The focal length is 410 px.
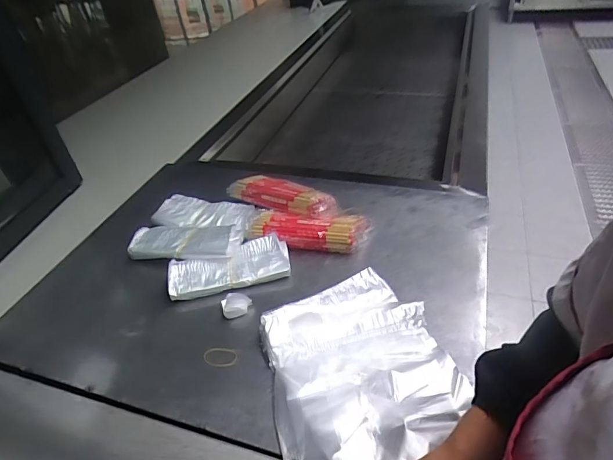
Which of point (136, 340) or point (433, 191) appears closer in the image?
point (136, 340)

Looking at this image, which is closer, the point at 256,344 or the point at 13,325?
the point at 256,344

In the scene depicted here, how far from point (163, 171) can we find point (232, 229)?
1.252 feet

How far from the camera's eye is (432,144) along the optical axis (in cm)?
139.7

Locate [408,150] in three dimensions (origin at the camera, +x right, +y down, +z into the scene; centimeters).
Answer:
(33.7, -26.4, 136.8)

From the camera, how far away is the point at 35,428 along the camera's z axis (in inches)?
39.15

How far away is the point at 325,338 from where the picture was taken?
23.49 inches

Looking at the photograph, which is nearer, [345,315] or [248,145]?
[345,315]

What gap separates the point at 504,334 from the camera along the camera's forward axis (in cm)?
170.6

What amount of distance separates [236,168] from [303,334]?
1.836ft

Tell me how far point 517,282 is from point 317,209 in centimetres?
144.0

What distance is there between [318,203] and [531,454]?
0.599 m

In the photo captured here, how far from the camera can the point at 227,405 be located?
562 mm

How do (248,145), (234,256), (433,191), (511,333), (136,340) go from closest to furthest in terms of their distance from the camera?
(136,340) < (234,256) < (433,191) < (248,145) < (511,333)

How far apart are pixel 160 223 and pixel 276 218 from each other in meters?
0.245

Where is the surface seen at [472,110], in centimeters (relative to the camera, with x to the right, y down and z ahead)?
(55.1, -39.6, 137.3)

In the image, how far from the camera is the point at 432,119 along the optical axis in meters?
1.542

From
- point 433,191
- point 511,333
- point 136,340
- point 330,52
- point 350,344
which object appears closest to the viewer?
point 350,344

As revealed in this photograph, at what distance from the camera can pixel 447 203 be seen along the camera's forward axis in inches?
34.08

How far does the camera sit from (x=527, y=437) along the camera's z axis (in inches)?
9.68

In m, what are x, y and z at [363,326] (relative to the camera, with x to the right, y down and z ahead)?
(0.083, 0.140, 0.597)

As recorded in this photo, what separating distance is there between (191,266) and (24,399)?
0.631 meters

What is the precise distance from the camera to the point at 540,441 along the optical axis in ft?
0.772
